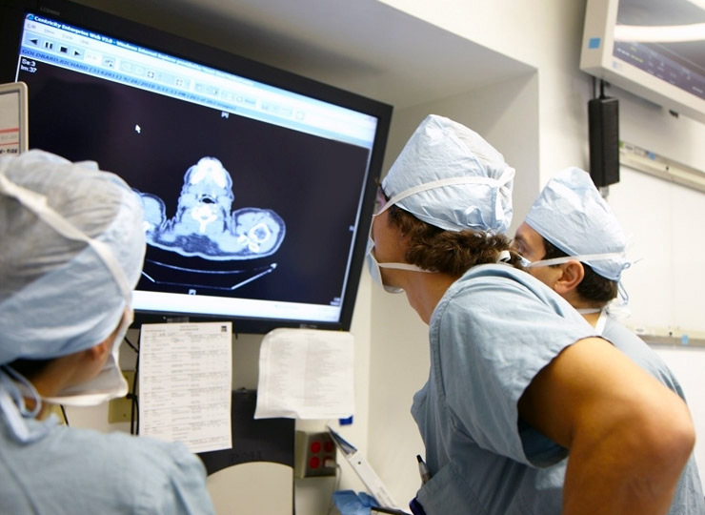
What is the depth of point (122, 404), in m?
1.637
